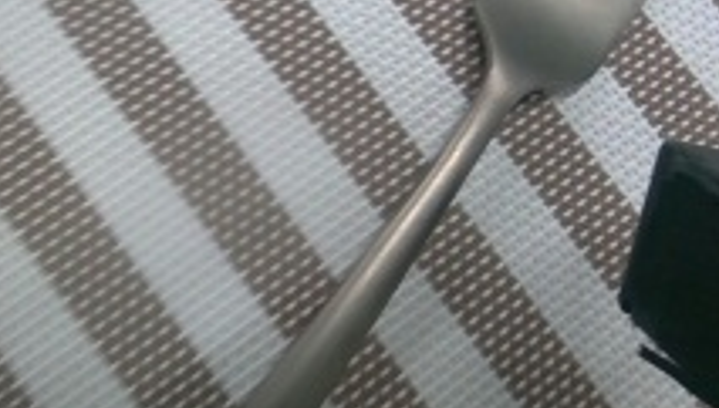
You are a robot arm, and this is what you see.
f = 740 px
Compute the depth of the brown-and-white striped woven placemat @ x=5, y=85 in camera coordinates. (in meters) About 0.102 meters.
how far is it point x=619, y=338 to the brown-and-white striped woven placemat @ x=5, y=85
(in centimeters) About 10.1 centimeters.
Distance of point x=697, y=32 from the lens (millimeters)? About 135 millimeters.
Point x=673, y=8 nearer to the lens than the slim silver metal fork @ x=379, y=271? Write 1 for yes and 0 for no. 0
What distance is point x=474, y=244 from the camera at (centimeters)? About 11.8 centimeters.
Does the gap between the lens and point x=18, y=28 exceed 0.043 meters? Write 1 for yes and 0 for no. 1
